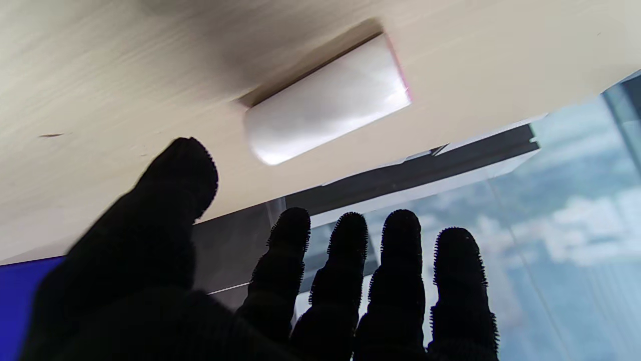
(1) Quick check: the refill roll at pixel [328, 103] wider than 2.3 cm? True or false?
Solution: true
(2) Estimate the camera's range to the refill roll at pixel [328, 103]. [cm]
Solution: Looks like 16 cm.
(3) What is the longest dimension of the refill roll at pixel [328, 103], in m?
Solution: Somewhere around 0.10 m.
